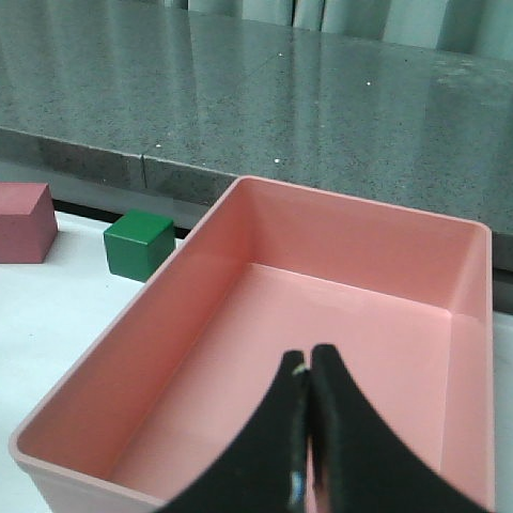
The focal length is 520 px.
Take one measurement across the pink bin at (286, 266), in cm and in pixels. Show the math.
Real span ≈ 25.3 cm
Opposite edges: (91, 346), (490, 341)
Apparent span = √((490 - 91)² + (346 - 341)²) = 399 px
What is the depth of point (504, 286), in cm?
50.8
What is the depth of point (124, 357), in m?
0.341
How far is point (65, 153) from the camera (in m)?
0.550
